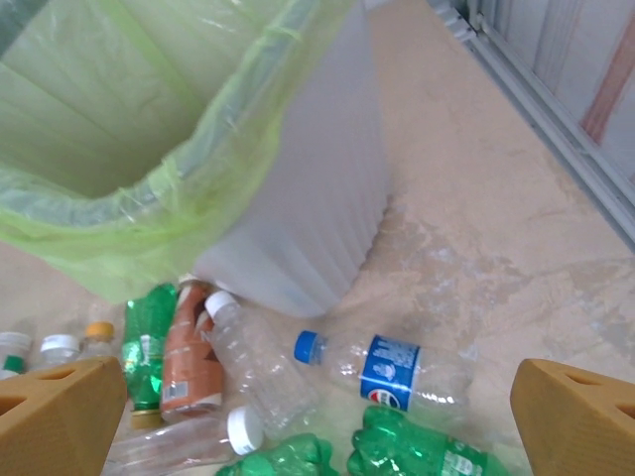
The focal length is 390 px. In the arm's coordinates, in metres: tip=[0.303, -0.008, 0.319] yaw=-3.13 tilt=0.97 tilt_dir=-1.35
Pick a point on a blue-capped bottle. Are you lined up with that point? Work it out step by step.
Blue-capped bottle: at (409, 377)
Where the gripper would land, going straight down: (416, 416)
Error right in the picture: about -0.001 m
Error up in the picture: about 0.029 m
Picture right, in the arm's axes = (cos(yaw), sin(yaw)) = (cos(-3.13), sin(-3.13)) = (-1.000, -0.012)
Picture up, in the arm's axes = (-sin(yaw), cos(yaw)) = (0.012, -1.000)
Move = error right * picture right + error up * picture up = -0.001 * (-1.000, -0.012) + 0.029 * (0.012, -1.000) = (0.001, -0.029) m
Goal = tip + move = (0.303, -0.008) + (0.001, -0.029) = (0.304, -0.037) m
Length of the move = sqrt(0.001^2 + (-0.029)^2) = 0.029 m
Lined up (within 0.02 m)? 0.029 >= 0.02, so no
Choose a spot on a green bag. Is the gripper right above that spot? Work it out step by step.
Green bag: at (142, 106)
Where the gripper would land, going straight down: (416, 416)
Error right in the picture: about -0.210 m
Error up in the picture: about 0.262 m
Picture right, in the arm's axes = (cos(yaw), sin(yaw)) = (cos(-3.13), sin(-3.13)) = (-1.000, -0.012)
Picture up, in the arm's axes = (-sin(yaw), cos(yaw)) = (0.012, -1.000)
Move = error right * picture right + error up * picture up = -0.210 * (-1.000, -0.012) + 0.262 * (0.012, -1.000) = (0.213, -0.259) m
Goal = tip + move = (0.303, -0.008) + (0.213, -0.259) = (0.516, -0.267) m
Length of the move = sqrt(0.213^2 + (-0.259)^2) = 0.335 m
Lined up (within 0.02 m)? 0.335 >= 0.02, so no
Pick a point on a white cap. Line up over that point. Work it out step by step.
White cap: at (245, 430)
Where the gripper would land, going straight down: (416, 416)
Error right in the picture: about -0.149 m
Error up in the picture: about -0.010 m
Picture right, in the arm's axes = (cos(yaw), sin(yaw)) = (cos(-3.13), sin(-3.13)) = (-1.000, -0.012)
Picture up, in the arm's axes = (-sin(yaw), cos(yaw)) = (0.012, -1.000)
Move = error right * picture right + error up * picture up = -0.149 * (-1.000, -0.012) + (-0.010) * (0.012, -1.000) = (0.149, 0.012) m
Goal = tip + move = (0.303, -0.008) + (0.149, 0.012) = (0.452, 0.004) m
Length of the move = sqrt(0.149^2 + 0.012^2) = 0.149 m
Lined up to begin with (within 0.02 m)? 0.149 >= 0.02, so no
